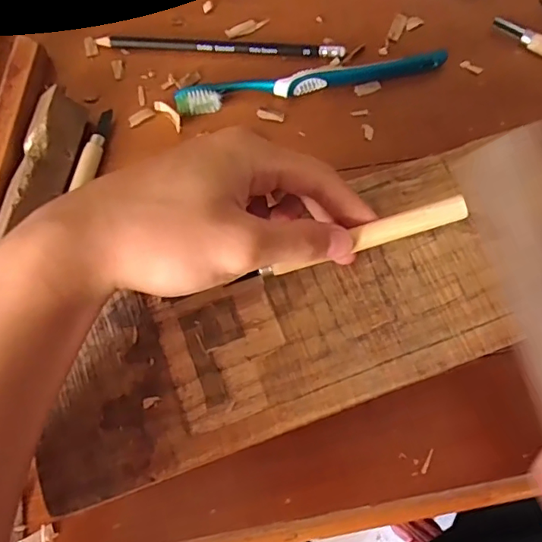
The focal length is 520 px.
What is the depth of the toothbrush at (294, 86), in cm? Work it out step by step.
Edges: (175, 104), (444, 64)
True span across the line of sight ≈ 18.5 cm
Span in pixels = √((444 − 175)² + (104 − 64)²) = 272 px
Depth = focal length × true span / span in pixels = 520 × 18.5 / 272 = 35.4 cm
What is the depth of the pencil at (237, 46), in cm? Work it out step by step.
Edges: (96, 41), (346, 52)
True span across the line of sight ≈ 17.7 cm
Span in pixels = √((346 − 96)² + (52 − 41)²) = 250 px
Depth = focal length × true span / span in pixels = 520 × 17.7 / 250 = 36.8 cm
